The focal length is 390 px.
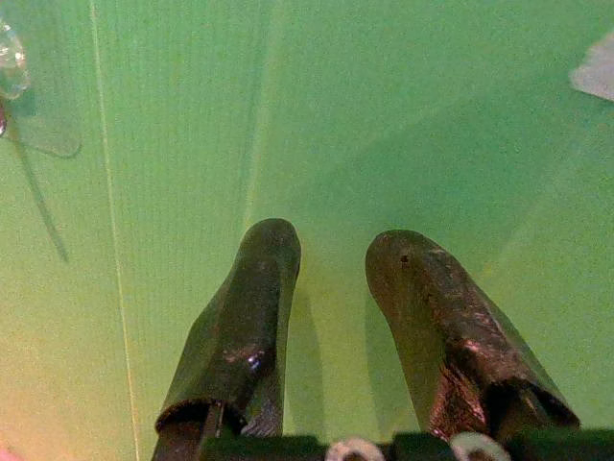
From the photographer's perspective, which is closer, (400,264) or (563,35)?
(563,35)

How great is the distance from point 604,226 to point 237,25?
0.095m

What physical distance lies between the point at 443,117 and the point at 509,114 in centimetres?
1.3

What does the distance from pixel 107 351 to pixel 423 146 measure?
0.172m

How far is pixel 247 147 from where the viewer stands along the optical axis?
0.340 ft

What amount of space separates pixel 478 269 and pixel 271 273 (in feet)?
0.167

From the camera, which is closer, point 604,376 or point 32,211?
point 604,376

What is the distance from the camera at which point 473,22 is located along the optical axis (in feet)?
0.245

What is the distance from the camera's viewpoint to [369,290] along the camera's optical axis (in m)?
0.110

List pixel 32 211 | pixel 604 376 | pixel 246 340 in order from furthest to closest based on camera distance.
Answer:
1. pixel 32 211
2. pixel 604 376
3. pixel 246 340

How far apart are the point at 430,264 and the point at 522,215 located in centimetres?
2.5

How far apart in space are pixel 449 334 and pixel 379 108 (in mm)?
52

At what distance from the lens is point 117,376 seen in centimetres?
19.4

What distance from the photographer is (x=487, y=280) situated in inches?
3.83

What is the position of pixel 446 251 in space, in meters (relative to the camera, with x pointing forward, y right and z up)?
(0.092, 0.034, -0.006)

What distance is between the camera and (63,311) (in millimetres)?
177

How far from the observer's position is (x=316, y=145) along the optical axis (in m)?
0.098

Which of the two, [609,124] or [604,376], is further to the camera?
[604,376]

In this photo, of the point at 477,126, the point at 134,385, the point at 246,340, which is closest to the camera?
the point at 246,340

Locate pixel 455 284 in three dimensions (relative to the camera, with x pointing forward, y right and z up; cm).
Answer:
(7.9, 3.0, -1.2)

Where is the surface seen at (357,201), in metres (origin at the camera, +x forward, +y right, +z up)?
(0.100, 0.013, 0.006)

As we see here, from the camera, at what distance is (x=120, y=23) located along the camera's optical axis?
0.096 metres

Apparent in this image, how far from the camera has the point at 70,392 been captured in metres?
0.222
